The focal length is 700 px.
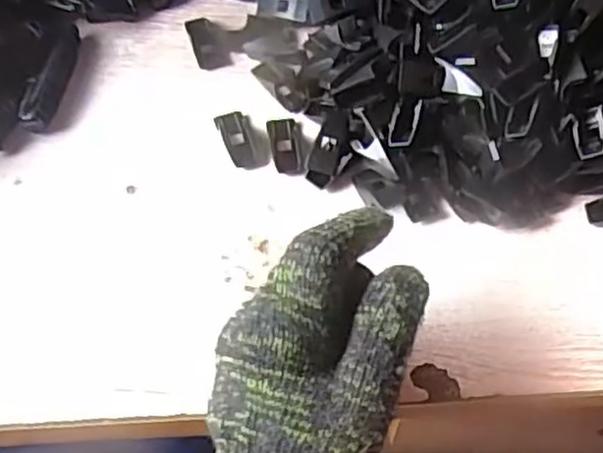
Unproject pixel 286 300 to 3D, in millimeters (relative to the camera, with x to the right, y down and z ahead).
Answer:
(-6, 31, 292)

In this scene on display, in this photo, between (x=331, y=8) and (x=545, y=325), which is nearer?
(x=545, y=325)

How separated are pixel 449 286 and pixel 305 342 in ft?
0.430

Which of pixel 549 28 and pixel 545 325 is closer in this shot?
pixel 545 325

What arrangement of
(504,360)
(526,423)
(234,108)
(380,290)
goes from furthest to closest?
(526,423) → (234,108) → (504,360) → (380,290)

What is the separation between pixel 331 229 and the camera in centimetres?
30.8

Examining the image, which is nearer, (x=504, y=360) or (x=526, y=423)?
(x=504, y=360)

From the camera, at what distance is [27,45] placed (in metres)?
0.448

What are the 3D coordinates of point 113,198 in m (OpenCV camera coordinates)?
(-0.109, -0.015, 0.423)

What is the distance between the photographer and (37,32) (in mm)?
449

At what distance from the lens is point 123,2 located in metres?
0.480

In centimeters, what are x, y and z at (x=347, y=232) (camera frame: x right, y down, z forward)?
(2.1, 0.3, 30.9)

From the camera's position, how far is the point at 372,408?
0.281m

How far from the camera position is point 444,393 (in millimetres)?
360

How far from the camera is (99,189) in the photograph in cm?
42.7

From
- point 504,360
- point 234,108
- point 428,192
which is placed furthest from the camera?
point 234,108

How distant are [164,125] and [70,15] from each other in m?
0.100

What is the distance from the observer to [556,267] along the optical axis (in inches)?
15.50

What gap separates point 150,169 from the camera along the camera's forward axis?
434 millimetres

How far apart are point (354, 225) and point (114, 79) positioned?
0.230 meters

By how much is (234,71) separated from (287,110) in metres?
0.048

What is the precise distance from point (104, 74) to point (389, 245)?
8.59 inches
